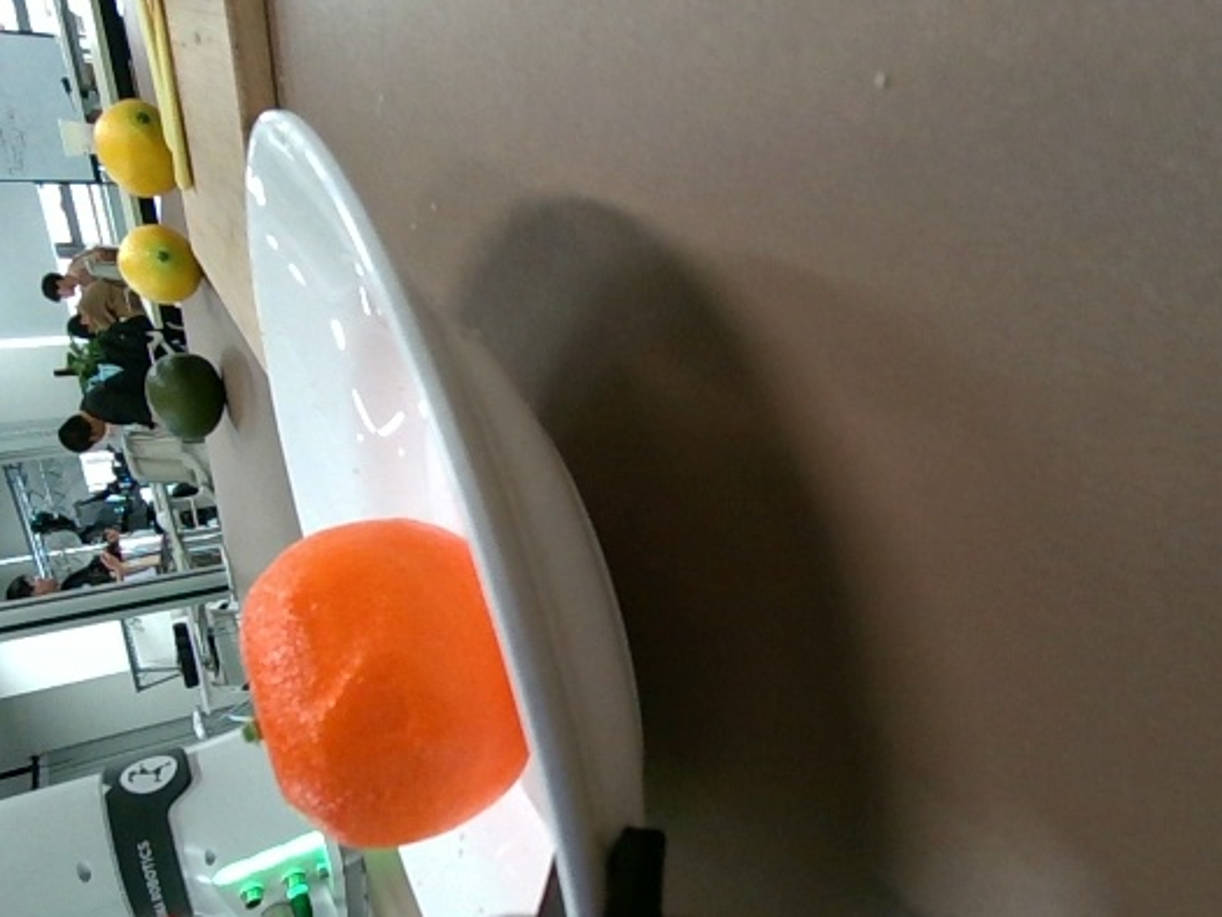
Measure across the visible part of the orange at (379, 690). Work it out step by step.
Real size ≈ 6.5 cm
Edge pixels: (337, 529), (419, 838)
Apparent size = sqrt((419 - 337)^2 + (838 - 529)^2) = 320 px
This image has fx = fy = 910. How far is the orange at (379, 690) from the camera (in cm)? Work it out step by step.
Distance from the camera = focal length * real size / apparent size = 910 * 6.5 / 320 = 18.5 cm
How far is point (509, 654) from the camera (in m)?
0.12
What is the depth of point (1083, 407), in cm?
9.3
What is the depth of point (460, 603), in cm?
17.9
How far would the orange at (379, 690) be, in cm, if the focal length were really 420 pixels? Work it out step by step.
Distance from the camera = focal length * real size / apparent size = 420 * 6.5 / 320 = 8.5 cm
